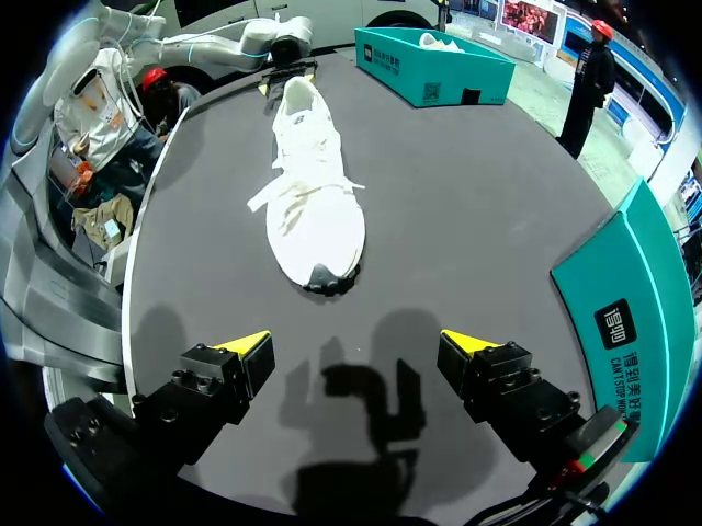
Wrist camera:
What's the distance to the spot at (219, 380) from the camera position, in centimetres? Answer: The depth is 6.2cm.
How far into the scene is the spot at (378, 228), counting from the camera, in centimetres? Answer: Approximately 27.4cm.
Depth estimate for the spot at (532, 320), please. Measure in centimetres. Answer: 20.4cm or so.
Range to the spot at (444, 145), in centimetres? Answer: Around 34.6cm.
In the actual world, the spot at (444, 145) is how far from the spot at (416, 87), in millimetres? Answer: I'd say 158mm.
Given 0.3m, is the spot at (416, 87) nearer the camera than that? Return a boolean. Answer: false
